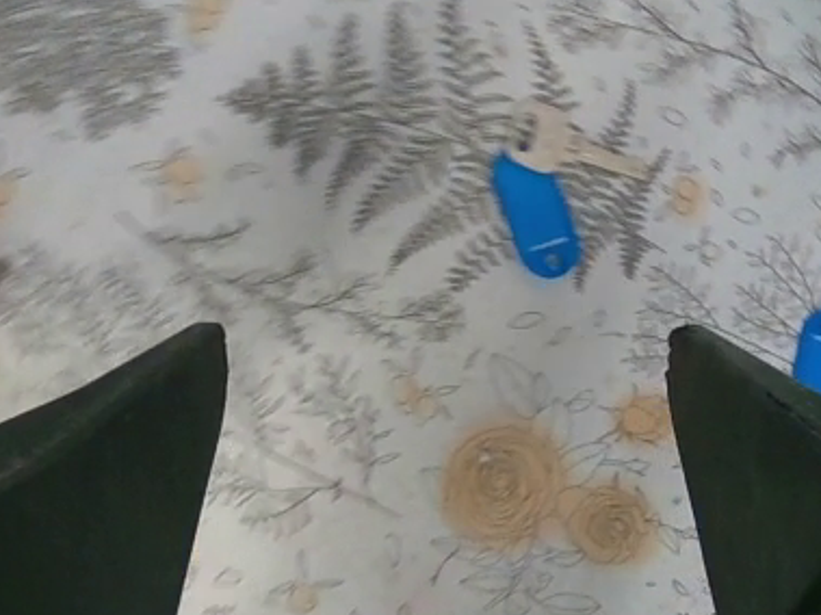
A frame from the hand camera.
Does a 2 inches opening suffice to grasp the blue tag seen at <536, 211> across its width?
yep
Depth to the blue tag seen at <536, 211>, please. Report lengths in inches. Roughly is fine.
roughly 12 inches
